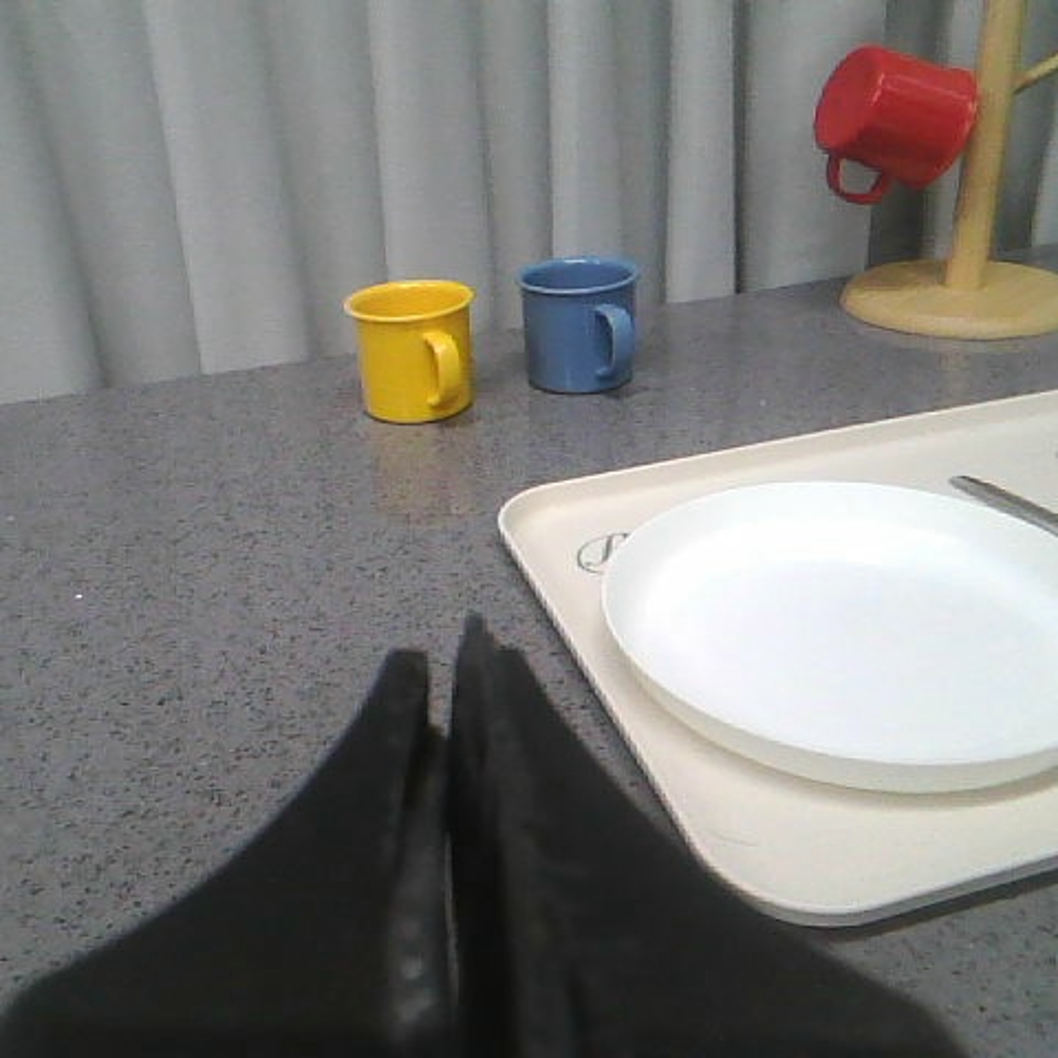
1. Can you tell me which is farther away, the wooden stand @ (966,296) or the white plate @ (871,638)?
the wooden stand
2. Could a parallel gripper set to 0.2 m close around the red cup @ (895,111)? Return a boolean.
true
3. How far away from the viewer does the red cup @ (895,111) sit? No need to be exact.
65 cm
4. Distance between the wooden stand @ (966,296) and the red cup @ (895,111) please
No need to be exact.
15 cm
